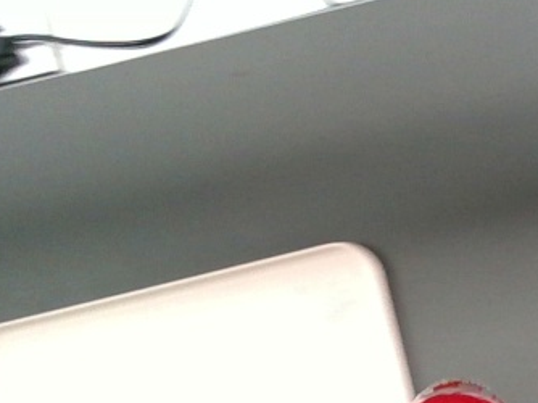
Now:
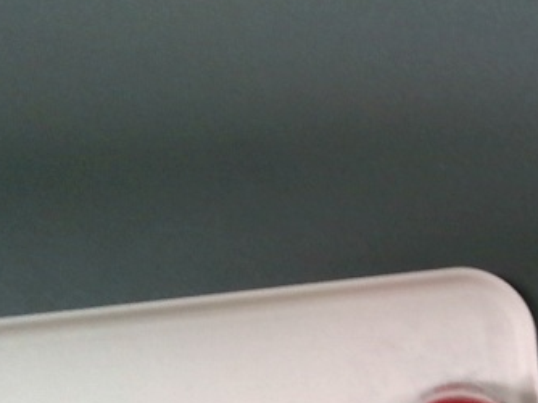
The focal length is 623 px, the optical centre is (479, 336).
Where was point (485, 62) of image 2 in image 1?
[327, 118]
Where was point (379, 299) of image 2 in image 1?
[284, 266]
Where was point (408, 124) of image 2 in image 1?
[287, 162]
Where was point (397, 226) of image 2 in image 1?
[289, 223]
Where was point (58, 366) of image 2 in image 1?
[112, 327]
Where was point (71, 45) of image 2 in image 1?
[87, 140]
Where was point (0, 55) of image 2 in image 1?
[49, 152]
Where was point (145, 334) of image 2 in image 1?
[157, 303]
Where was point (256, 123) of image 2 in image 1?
[200, 172]
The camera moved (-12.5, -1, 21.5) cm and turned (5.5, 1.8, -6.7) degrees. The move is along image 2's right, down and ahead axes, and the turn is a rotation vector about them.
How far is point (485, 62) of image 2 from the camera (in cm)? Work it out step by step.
Same point in image 1: (327, 118)
Lens distortion: small
With the camera's turn undone = (327, 118) rotated by (-5.5, -1.8, 6.7) degrees = (333, 165)
Shift in x = 333 - 485 = -152 px
Pixels from centre = 333 - 479 = -146 px
Depth = (focal length × move right - pixels from centre × move ahead) / shift = (623 × (-12.5) - (-146) × 21.5) / (-152) = (-7787.5 - (-3139)) / (-152) = -4648.5 / (-152) = 30.6 cm
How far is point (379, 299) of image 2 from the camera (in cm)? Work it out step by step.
Same point in image 1: (284, 266)
Lens distortion: small
With the camera's turn undone = (284, 266) rotated by (-5.5, -1.8, 6.7) degrees = (270, 302)
Shift in x = 270 - 379 = -109 px
Pixels from centre = 270 - 479 = -209 px
Depth = (focal length × move right - pixels from centre × move ahead) / shift = (623 × (-12.5) - (-209) × 21.5) / (-109) = (-7787.5 - (-4493.5)) / (-109) = -3294 / (-109) = 30.2 cm
